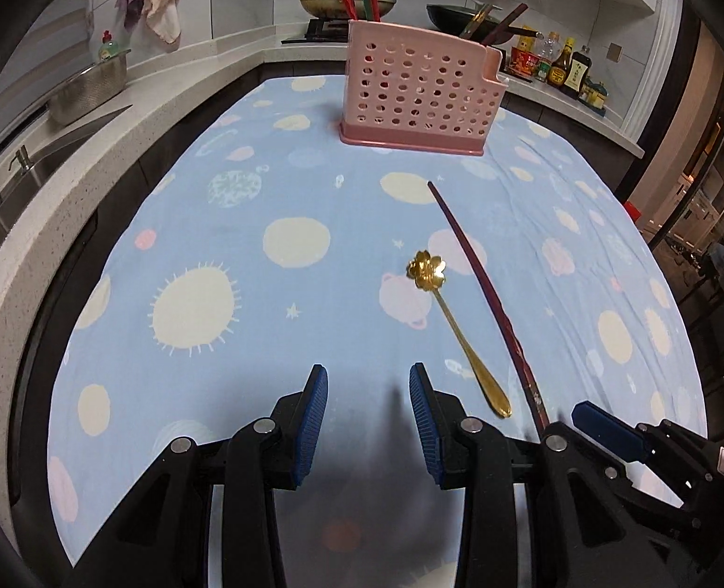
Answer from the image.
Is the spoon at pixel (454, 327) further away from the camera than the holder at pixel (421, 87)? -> No.
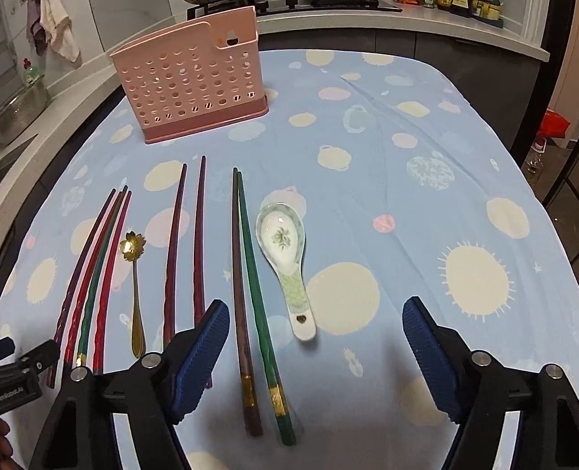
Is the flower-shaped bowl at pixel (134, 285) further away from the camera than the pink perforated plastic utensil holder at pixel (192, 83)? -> No.
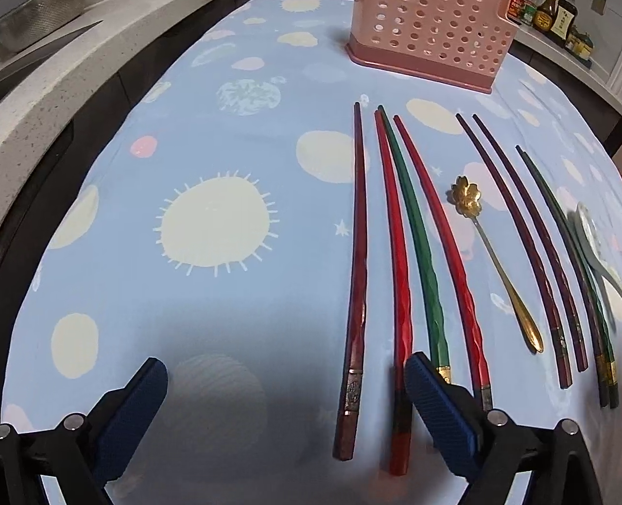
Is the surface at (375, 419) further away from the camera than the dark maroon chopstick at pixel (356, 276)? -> No.
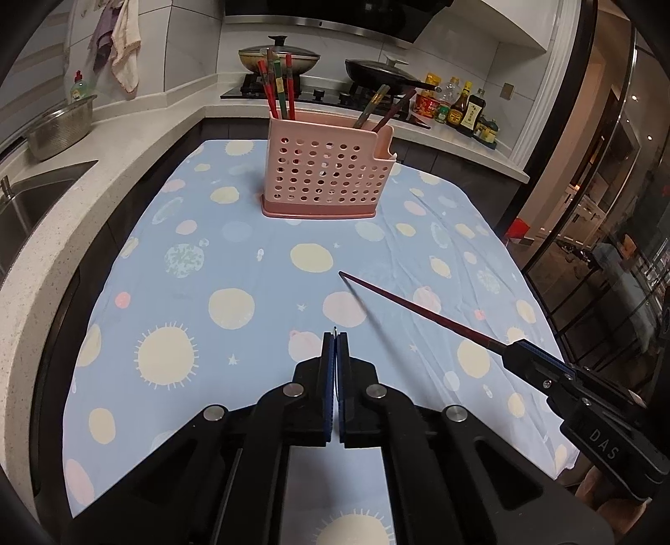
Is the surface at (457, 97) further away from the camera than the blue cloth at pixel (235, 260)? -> Yes.
